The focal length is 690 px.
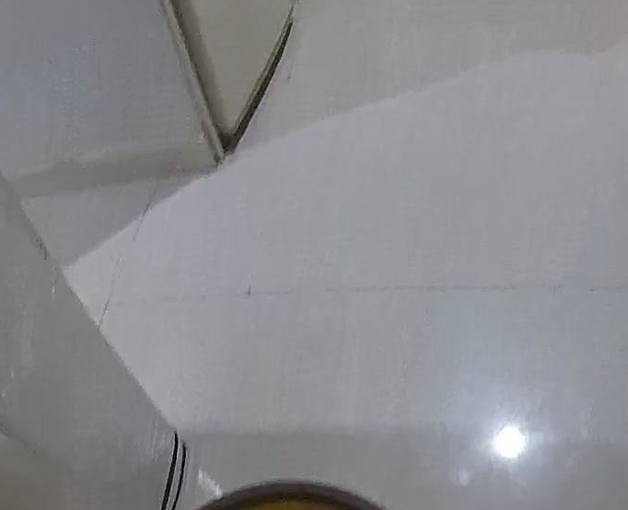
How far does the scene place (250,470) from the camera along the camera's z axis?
81.4cm

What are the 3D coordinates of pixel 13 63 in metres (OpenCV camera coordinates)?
(-0.534, -0.361, 1.120)

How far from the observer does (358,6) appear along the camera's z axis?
1.604 metres

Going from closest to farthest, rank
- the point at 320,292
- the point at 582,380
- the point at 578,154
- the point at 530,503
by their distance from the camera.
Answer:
1. the point at 530,503
2. the point at 582,380
3. the point at 320,292
4. the point at 578,154

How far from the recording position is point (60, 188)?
132.8 cm

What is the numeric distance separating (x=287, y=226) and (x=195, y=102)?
0.281 meters

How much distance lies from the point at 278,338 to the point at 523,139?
21.28 inches

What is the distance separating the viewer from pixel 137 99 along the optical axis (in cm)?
116.3

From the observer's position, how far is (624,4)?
1.449m

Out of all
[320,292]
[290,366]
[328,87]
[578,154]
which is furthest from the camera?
[328,87]

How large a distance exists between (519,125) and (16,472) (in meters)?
0.969

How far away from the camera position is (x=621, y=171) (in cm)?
104.1

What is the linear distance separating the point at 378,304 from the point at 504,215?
0.802ft

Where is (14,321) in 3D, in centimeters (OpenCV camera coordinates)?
(-25.0, 4.1, 54.0)

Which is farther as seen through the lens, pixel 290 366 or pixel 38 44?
pixel 38 44

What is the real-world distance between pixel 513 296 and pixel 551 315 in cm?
6.1

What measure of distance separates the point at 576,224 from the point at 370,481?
49.4 cm

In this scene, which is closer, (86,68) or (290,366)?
(290,366)

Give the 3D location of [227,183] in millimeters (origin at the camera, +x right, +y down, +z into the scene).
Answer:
(-152, -127, 1209)

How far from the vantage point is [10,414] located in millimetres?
516

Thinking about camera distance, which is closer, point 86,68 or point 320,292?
point 320,292

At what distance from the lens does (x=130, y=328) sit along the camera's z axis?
1.027m

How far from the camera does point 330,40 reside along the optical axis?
1.504 meters
